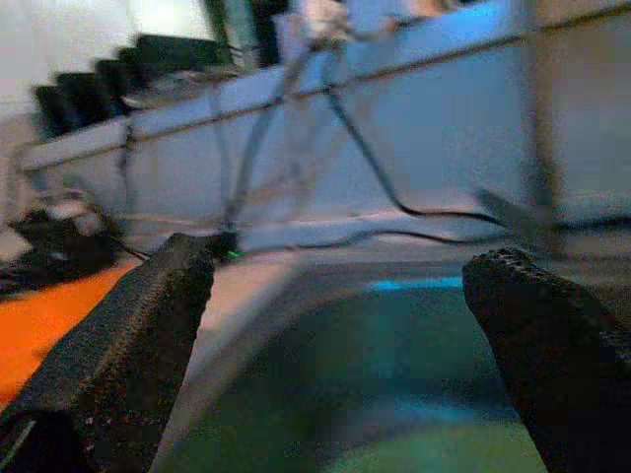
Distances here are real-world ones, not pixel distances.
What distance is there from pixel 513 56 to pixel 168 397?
398 mm

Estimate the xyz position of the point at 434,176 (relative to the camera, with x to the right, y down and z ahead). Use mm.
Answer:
(130, -60, 434)

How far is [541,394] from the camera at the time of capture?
0.246ft

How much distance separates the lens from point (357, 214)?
0.51 meters

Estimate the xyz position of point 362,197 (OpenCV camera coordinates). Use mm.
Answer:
(57, -42, 488)

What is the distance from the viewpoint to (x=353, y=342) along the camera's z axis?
0.42 meters

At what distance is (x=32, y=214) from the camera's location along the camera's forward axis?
27.73 inches

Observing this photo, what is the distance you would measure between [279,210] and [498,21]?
0.33 meters

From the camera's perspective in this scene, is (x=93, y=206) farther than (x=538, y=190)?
Yes

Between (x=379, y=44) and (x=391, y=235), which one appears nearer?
(x=379, y=44)

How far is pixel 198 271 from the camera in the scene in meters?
0.09

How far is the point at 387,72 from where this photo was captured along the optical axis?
1.333 ft

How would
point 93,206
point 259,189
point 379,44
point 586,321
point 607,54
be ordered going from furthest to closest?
point 93,206 > point 259,189 > point 379,44 > point 607,54 > point 586,321

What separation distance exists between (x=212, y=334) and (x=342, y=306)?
0.448 ft

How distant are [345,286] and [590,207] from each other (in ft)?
0.83

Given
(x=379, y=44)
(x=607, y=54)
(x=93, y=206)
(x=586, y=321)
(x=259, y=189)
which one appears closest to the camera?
(x=586, y=321)

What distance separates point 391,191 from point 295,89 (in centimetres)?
16.3

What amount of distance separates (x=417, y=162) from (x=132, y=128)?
425 millimetres

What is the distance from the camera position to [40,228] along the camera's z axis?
2.142 ft

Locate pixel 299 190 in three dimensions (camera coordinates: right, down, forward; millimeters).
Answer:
(-22, -54, 521)

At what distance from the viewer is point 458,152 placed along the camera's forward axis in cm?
41.1

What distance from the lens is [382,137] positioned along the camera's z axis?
17.22 inches

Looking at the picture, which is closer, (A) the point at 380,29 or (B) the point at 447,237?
(A) the point at 380,29
